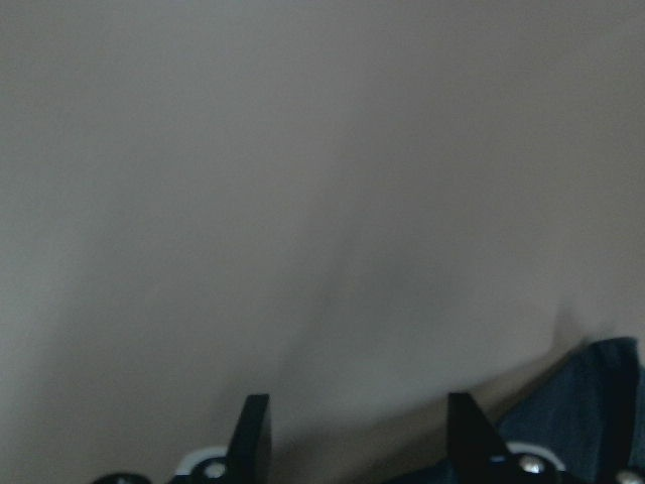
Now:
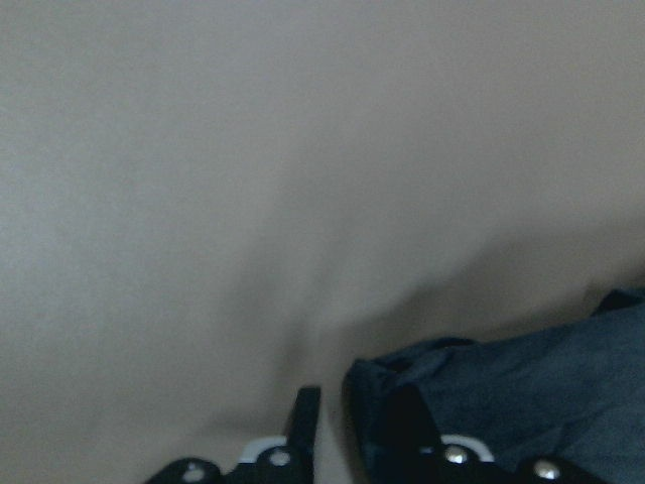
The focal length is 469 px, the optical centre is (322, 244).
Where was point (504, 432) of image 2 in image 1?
out of view
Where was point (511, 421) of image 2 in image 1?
out of view
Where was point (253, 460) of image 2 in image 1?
on the gripper
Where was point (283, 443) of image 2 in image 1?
on the gripper
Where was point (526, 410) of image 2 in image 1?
out of view
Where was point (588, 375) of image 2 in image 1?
out of view
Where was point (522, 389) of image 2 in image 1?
out of view
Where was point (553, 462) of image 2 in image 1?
on the gripper
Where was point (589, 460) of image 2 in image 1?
out of view
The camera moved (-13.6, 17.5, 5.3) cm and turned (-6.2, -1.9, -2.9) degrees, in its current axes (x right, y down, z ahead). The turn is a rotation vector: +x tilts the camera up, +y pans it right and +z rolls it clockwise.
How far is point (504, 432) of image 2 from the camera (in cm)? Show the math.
Match in image 1: out of view, so can't triangulate
Depth by eye: about 17.0 cm
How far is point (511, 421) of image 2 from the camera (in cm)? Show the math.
Match in image 1: out of view, so can't triangulate
Depth by eye: about 16.9 cm
